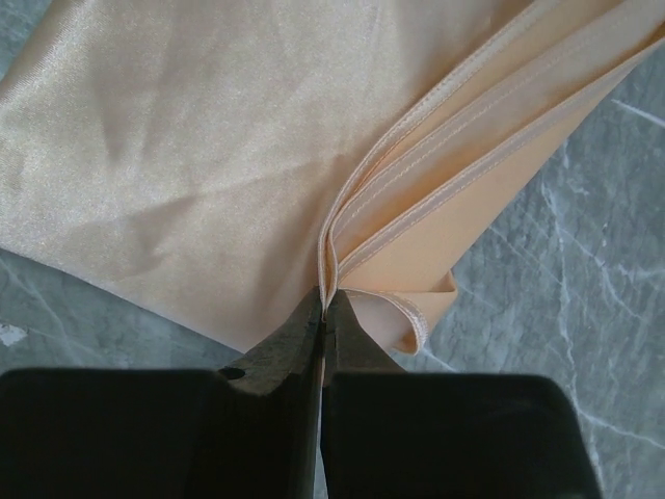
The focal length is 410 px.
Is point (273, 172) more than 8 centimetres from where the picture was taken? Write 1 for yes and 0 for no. 1
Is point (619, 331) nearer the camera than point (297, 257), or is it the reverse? point (297, 257)
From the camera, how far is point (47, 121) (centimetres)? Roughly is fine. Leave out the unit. 13
